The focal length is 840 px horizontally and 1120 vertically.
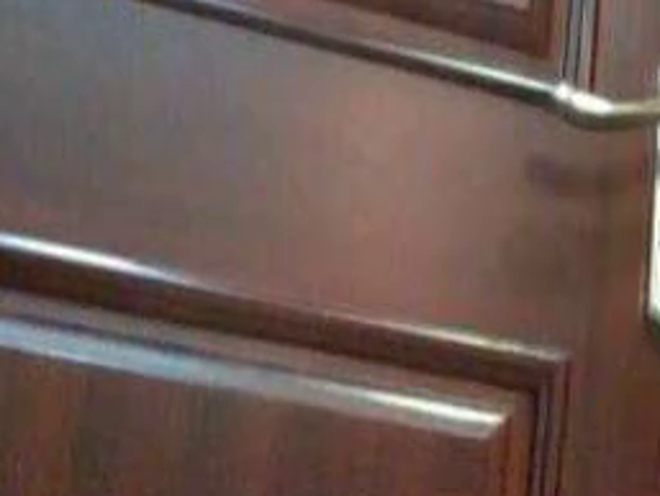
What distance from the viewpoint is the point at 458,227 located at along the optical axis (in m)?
0.520

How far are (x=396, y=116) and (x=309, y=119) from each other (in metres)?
0.054

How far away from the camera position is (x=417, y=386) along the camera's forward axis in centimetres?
50.2

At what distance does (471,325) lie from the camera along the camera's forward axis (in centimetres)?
50.9

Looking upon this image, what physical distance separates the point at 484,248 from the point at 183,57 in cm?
20.0

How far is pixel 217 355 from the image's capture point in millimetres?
503

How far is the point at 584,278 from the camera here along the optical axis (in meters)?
0.516

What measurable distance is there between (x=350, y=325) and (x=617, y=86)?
0.708 ft

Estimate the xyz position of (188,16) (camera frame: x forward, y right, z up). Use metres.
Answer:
(0.539, -0.081, 0.103)

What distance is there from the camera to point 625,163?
531 millimetres

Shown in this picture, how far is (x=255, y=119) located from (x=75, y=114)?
10.1 cm

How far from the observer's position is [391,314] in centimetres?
50.9

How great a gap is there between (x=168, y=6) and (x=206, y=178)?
0.272 feet

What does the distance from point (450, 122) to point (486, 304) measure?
0.297 ft

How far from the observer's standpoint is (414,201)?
52.2cm

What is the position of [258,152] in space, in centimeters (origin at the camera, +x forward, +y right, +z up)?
(52.5, -4.0, 4.2)

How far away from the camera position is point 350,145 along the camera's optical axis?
52.8cm

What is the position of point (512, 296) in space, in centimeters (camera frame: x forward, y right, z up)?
(51.3, 11.5, -2.2)
